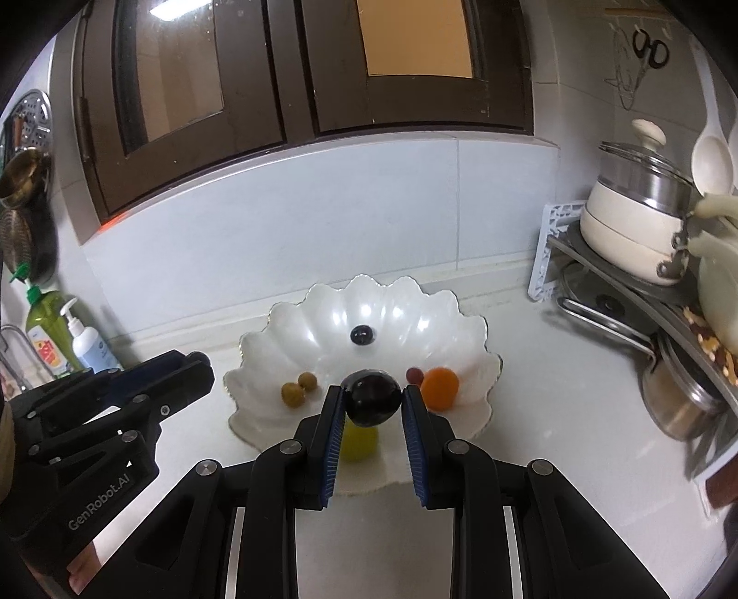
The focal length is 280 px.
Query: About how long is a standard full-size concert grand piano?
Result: A concert grand piano is usually about 2.7 metres (9 feet) long.
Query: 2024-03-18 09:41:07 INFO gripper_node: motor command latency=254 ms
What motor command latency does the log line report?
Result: The log line reports a motor command latency of 254 ms.
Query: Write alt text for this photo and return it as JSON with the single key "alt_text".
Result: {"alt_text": "A black gripper holds a dark round fruit over a white scalloped bowl on a kitchen counter."}
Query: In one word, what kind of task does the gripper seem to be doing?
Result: Sorting
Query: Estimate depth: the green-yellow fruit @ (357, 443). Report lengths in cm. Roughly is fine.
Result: 24
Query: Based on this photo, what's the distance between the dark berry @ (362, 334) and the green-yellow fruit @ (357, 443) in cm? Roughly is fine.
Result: 16
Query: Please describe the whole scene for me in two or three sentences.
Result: A black two-fingered gripper holds a dark round object above a white, wavy-edged bowl with several small round fruits in it. The bowl sits on a pale counter against a tiled wall, with brown cabinets above. Pump bottles stand on the left, and pots sit on and under a rack on the right.
